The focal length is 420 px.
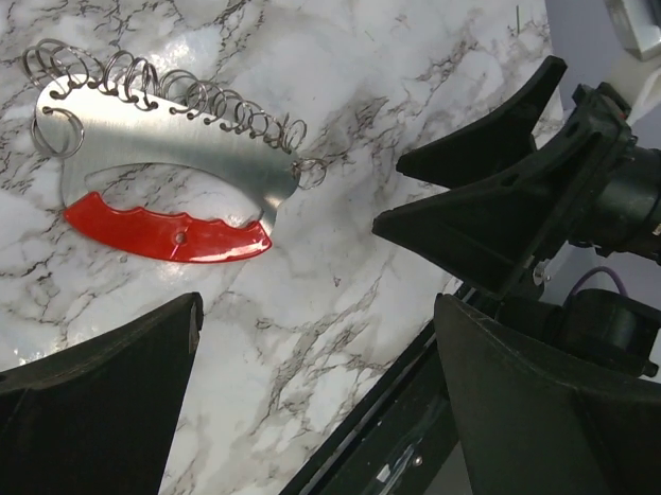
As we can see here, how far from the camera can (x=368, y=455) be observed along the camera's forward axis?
37.6 cm

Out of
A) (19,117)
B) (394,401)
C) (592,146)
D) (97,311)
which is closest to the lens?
(592,146)

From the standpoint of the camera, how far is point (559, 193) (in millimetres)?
190

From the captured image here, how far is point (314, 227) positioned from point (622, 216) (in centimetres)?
19.0

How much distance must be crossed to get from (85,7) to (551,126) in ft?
1.676

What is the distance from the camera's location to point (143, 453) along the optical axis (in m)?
0.104

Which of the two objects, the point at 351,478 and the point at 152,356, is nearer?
the point at 152,356

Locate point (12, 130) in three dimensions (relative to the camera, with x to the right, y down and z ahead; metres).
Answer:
(-0.148, -0.054, 0.193)

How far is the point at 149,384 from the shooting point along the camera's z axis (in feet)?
0.352

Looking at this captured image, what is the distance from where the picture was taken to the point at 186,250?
24.5 cm

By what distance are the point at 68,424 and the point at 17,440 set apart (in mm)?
12

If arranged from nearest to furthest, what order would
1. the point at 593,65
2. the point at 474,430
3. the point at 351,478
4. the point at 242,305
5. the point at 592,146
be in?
the point at 474,430
the point at 592,146
the point at 242,305
the point at 351,478
the point at 593,65

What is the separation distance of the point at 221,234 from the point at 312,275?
8.2cm

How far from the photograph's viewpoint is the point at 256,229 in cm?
27.4

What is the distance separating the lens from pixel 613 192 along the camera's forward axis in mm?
215

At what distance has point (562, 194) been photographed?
188 millimetres

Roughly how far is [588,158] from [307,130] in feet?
0.589

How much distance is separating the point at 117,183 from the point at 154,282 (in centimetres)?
5.9

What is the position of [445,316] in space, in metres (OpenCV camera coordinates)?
(0.037, 0.023, 0.135)

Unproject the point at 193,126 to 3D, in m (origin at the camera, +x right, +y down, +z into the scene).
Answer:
(-0.080, -0.071, 0.244)

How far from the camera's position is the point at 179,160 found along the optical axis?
242 millimetres

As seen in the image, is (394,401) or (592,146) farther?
(394,401)

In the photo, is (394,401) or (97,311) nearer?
(97,311)
